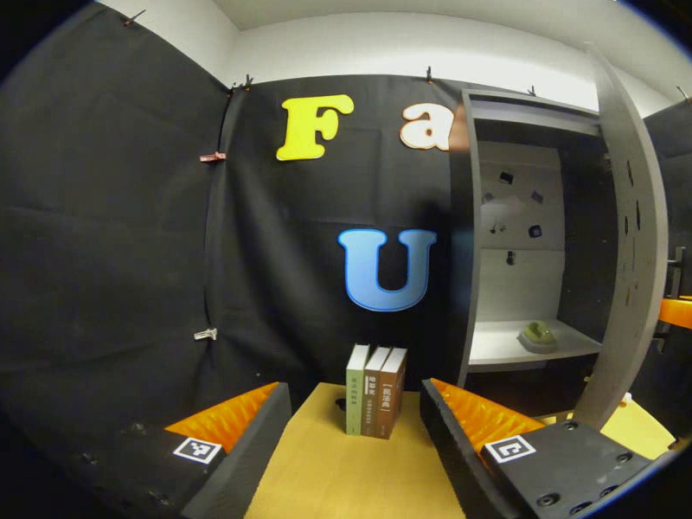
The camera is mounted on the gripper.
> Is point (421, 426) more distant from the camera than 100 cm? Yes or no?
No
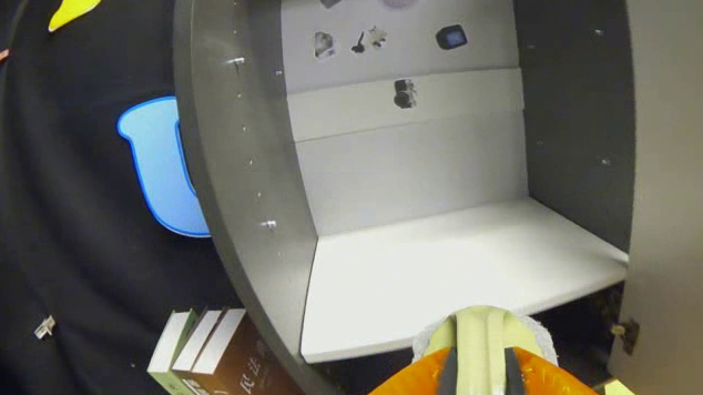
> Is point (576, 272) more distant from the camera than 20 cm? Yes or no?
Yes
